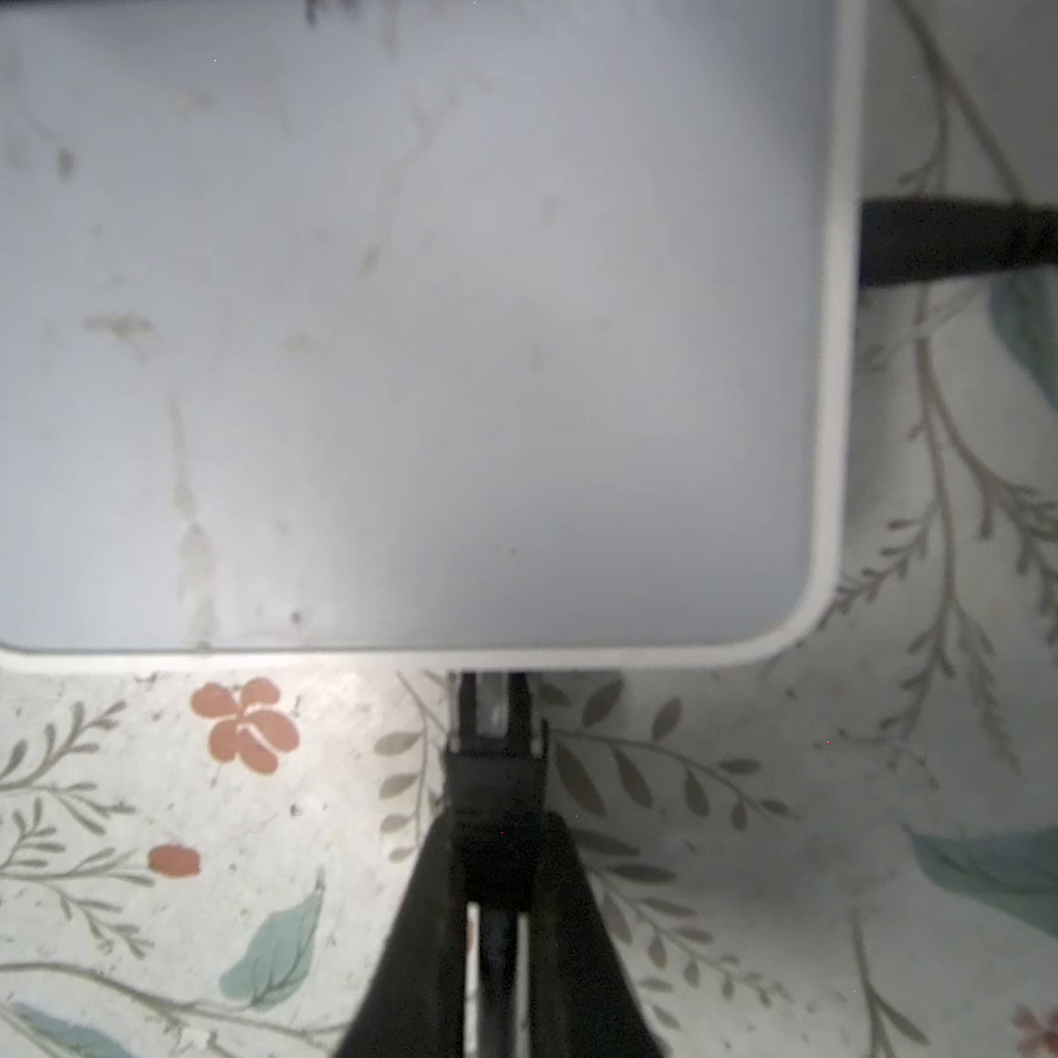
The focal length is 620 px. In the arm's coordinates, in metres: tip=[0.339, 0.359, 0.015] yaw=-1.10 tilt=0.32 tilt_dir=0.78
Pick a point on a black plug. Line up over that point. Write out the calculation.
Black plug: pixel (491, 771)
Where the gripper would land: (495, 834)
Error right in the image ≈ 0.001 m
Error up in the image ≈ 0.020 m
Image right, in the arm's axes = (cos(yaw), sin(yaw)) = (cos(-1.10), sin(-1.10)) = (0.454, -0.891)
Image up, in the arm's axes = (-sin(yaw), cos(yaw)) = (0.891, 0.454)
Move = error right × image right + error up × image up = 0.001 × (0.454, -0.891) + 0.020 × (0.891, 0.454) = (0.018, 0.008) m
New position = tip + move = (0.339, 0.359) + (0.018, 0.008) = (0.357, 0.367) m
Length of the move = √(0.018² + 0.008²) = 0.01970 m
Lined up before moving (within 0.02 m)? 0.01970 < 0.02, so yes
